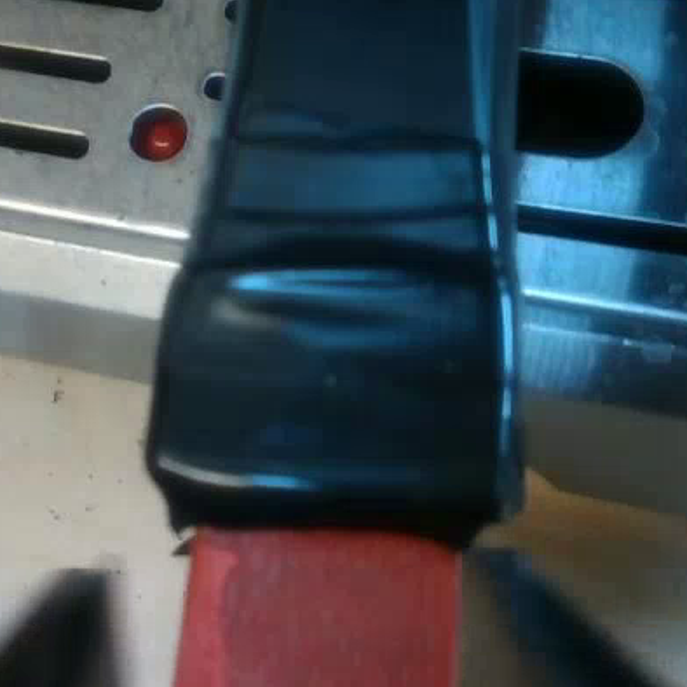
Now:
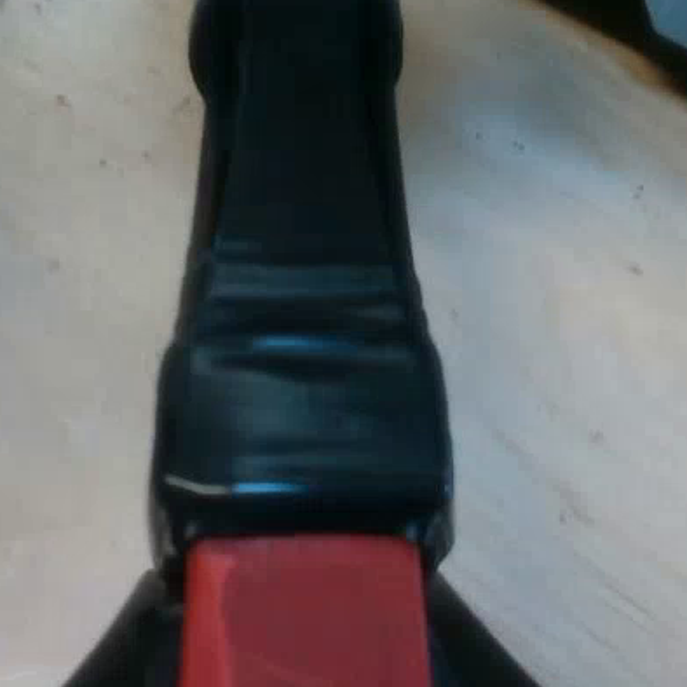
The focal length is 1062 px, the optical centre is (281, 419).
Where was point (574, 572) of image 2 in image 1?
out of view
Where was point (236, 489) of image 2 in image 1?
moved
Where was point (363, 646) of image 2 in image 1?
moved
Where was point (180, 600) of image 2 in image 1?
on the gripper
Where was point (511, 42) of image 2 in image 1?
hidden
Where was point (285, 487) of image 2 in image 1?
moved
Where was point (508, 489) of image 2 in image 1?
out of view
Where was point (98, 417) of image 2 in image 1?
out of view
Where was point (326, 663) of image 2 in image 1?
moved
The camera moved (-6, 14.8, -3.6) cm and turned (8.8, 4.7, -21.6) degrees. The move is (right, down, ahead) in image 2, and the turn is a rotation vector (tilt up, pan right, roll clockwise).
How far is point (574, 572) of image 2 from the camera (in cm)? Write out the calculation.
In image 1: out of view, so can't triangulate
Depth ≈ 20.7 cm
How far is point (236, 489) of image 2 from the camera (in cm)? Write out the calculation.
In image 1: it moved, so can't triangulate
Depth ≈ 9.1 cm
